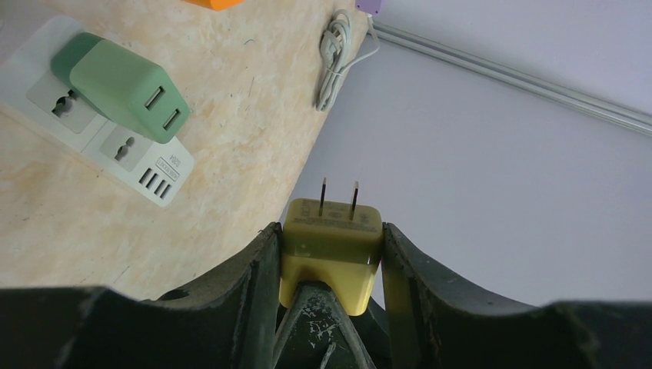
The green charger near (127, 88) has a depth from the camera of 14.1 centimeters.
Along the camera's viewing axis, the white power strip near (47, 92) is 15.1 centimeters out.
The yellow USB charger plug near (332, 246) lies at roughly 12.8 centimeters from the camera.
